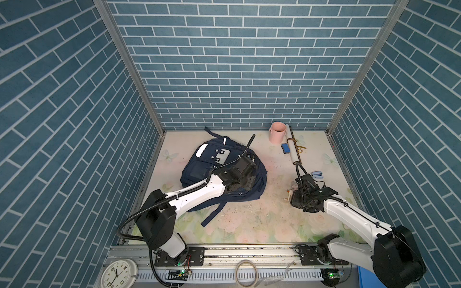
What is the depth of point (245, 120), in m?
1.215
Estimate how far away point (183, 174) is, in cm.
95.1
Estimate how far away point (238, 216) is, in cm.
86.6
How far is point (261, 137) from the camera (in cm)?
121.1
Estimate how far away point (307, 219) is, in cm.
86.0
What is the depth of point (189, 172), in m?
0.962
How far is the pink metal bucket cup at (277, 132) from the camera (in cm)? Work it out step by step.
Physical size: about 14.8 cm
Endpoints: (277, 121), (277, 143)
Apparent size = 143 - 121 = 22 px
Focal length: about 180 px
Distance from the camera = focal length * physical size / apparent size = 180 * 14.8 / 22 = 121.1 cm
